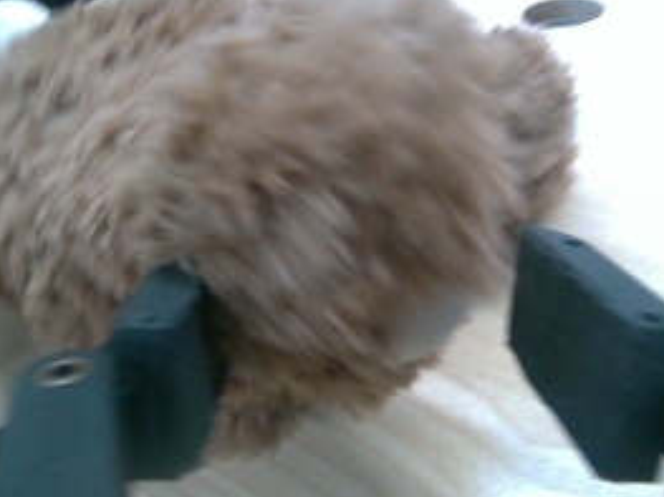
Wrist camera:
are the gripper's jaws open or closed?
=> they're open
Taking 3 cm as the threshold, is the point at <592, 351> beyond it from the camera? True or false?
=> True
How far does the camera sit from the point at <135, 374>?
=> 7.0 cm
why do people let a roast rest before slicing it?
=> resting helps the meat hold on to its juices when it's cut.
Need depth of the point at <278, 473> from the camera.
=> 16.3 cm
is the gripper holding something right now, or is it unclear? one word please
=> unclear
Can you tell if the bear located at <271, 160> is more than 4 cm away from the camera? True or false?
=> True
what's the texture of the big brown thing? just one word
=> fluffy
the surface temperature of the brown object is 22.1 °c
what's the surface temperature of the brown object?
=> its surface temperature is 22.1 °c.
